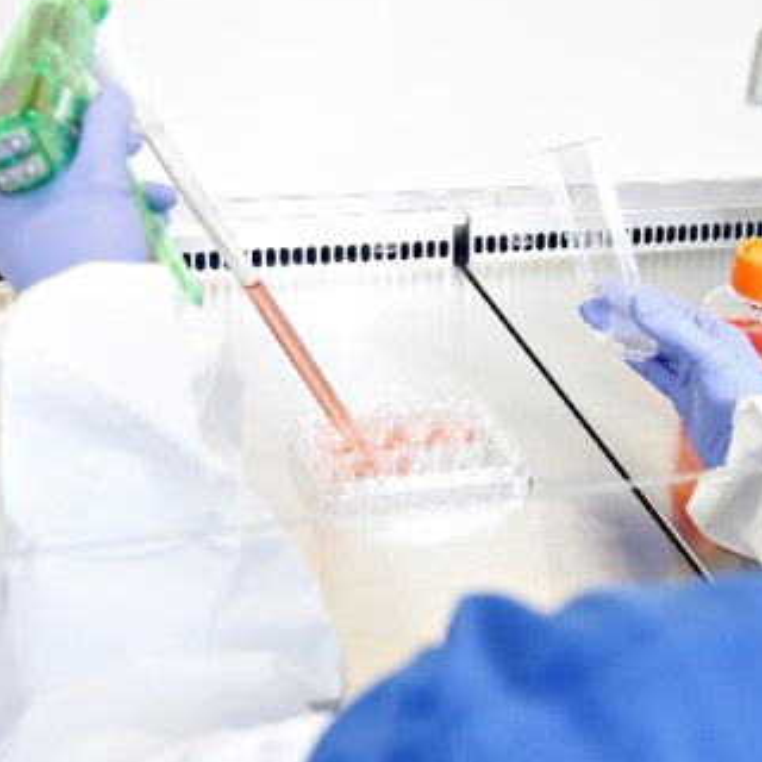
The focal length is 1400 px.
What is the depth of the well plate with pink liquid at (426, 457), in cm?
119.8
